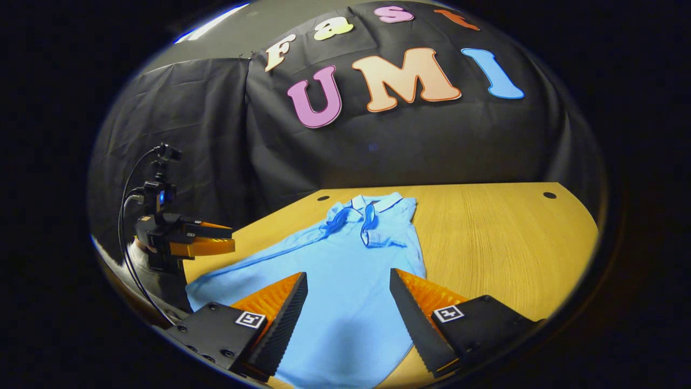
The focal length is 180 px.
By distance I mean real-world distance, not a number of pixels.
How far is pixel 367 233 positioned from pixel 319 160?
1.788ft

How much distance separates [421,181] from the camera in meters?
0.627

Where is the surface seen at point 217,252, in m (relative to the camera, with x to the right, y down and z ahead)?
(-0.225, 0.106, 0.228)

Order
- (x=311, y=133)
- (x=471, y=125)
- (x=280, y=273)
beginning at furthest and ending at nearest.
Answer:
1. (x=311, y=133)
2. (x=471, y=125)
3. (x=280, y=273)

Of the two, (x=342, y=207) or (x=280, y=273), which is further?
(x=342, y=207)

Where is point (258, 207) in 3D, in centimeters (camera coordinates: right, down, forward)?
(-52.7, 5.4, 95.7)

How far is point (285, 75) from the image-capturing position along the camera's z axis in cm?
63.4

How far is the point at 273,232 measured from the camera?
48.2 cm

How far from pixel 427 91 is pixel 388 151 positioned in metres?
0.320

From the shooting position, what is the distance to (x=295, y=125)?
74.1cm

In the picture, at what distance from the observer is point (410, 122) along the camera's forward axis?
1.783 ft

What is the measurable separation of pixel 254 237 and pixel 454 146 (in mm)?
758

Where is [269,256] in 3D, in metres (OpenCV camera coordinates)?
(-0.172, 0.147, 0.348)

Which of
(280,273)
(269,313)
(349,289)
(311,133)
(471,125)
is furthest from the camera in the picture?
(311,133)

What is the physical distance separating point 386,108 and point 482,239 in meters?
0.576

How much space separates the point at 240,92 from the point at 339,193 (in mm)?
994

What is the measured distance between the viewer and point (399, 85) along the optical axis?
1.598 feet

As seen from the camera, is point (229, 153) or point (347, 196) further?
point (229, 153)

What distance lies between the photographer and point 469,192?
17.87 inches

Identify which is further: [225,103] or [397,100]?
[225,103]

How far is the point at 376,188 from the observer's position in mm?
708

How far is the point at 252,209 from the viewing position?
3.020 ft

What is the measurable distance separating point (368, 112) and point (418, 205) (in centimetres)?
44.0
